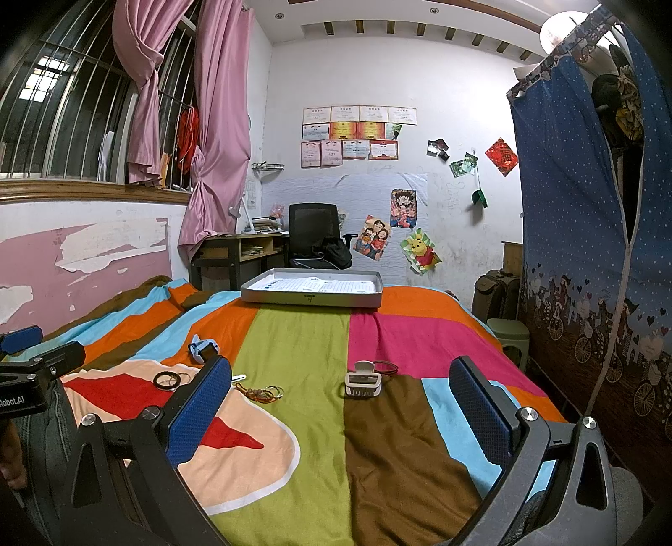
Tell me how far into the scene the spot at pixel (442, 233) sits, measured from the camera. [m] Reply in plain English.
It's roughly 2.3 m from the lens.
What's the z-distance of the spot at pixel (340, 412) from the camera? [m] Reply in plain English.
0.4 m from the camera.
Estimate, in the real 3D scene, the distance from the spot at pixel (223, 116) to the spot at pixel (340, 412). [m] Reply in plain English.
Close to 2.0 m.
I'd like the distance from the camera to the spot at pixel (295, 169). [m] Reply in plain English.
About 2.4 m from the camera.
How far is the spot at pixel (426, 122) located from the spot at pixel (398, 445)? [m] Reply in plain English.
I'd say 2.7 m.
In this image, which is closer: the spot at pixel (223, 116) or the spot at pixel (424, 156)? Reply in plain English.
The nearer one is the spot at pixel (223, 116).
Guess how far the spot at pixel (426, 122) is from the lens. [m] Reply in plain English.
I'd say 2.1 m.
